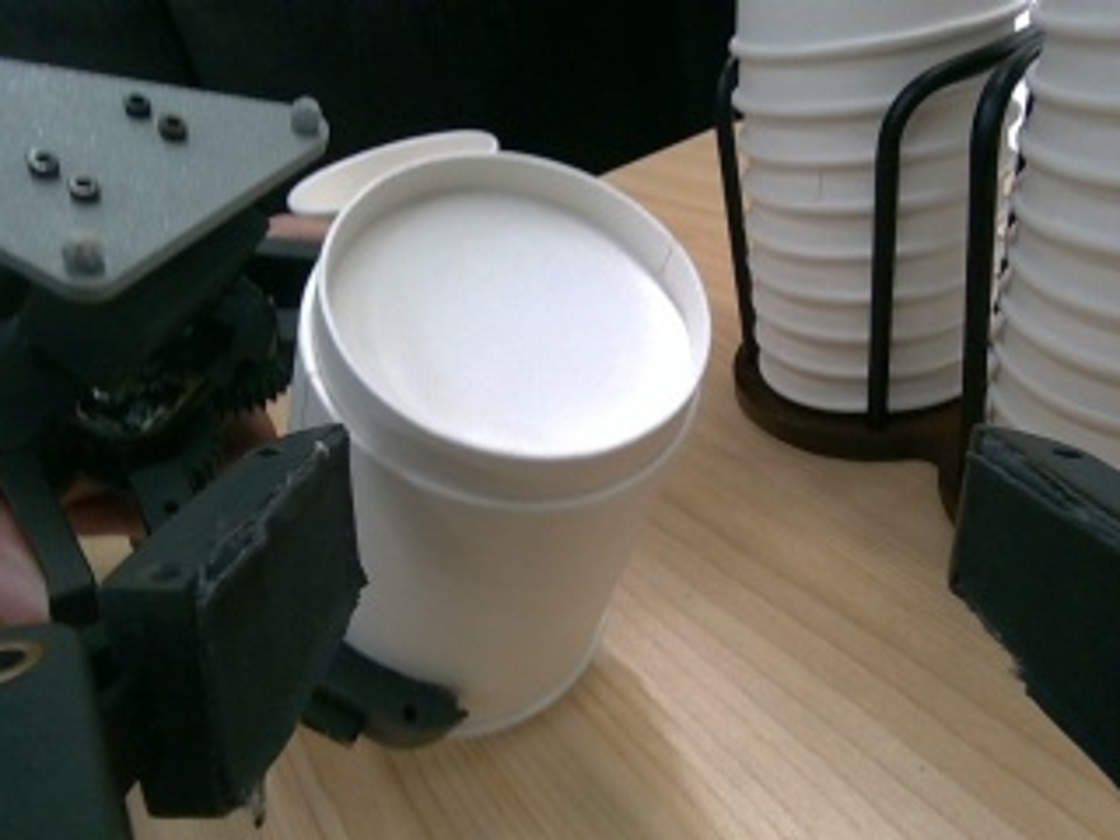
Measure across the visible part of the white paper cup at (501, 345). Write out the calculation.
Physical span ~ 10.6 cm
Edge pixels: (370, 652), (576, 173)
Apparent span = sqrt((576 - 370)**2 + (652 - 173)**2) = 521 px
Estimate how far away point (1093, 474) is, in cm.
8.1
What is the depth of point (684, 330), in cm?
14.0
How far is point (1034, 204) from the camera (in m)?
0.178
